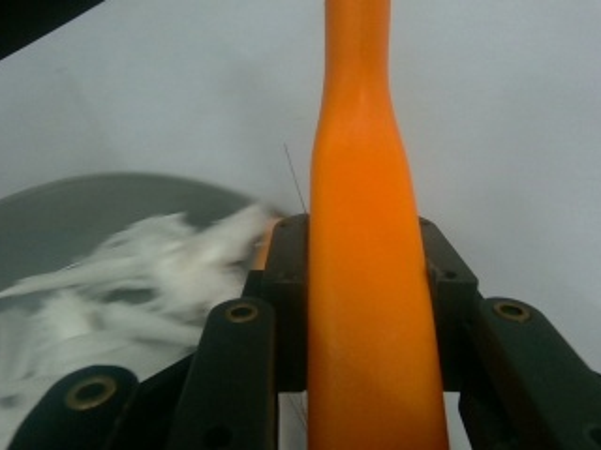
From this vantage point, how far off is the point at x=29, y=83? -> 0.256 meters.
Is the point at x=359, y=145 out past 0.16 meters from the camera? Reply YES or NO. -> NO.
The dish seen at x=30, y=225 and the scraps seen at x=132, y=272: which one is nearer to the camera? -> The scraps.
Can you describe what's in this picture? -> A smooth orange object stands upright between the dark jaws of a gripper, with a round grey container of crumpled white pieces blurred to the left on a pale surface.
From the camera's point of view, how much farther is the point at x=577, y=330 than the point at x=340, y=327? -> 0.051 meters.
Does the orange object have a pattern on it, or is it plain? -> Plain and smooth
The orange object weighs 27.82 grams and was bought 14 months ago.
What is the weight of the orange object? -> The orange object weighs 27.82 grams.
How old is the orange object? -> Can't tell from the photo
